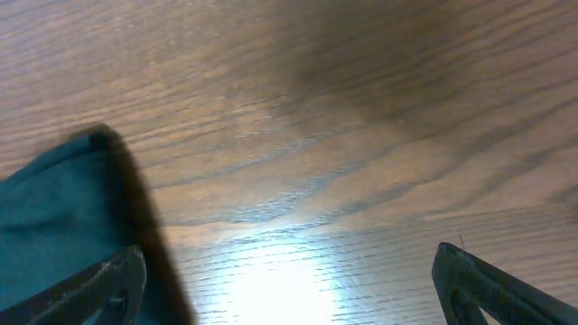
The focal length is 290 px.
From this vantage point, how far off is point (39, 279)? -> 22.7 centimeters
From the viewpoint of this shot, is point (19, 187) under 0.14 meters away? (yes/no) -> No
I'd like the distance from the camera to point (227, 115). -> 19.6 centimeters
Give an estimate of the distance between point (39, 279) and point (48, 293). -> 22.4 centimeters
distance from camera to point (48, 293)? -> 6.4 centimeters
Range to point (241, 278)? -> 20.0 centimeters
